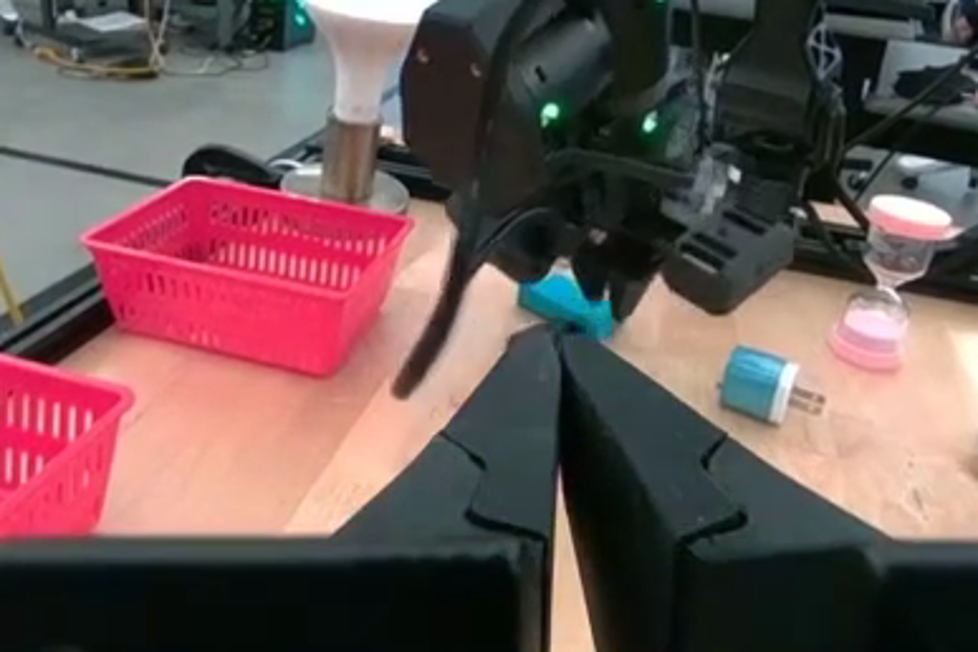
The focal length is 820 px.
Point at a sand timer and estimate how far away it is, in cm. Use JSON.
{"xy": [911, 226], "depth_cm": 46.2}
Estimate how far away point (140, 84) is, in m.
3.788
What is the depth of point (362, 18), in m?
0.541
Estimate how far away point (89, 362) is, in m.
0.415
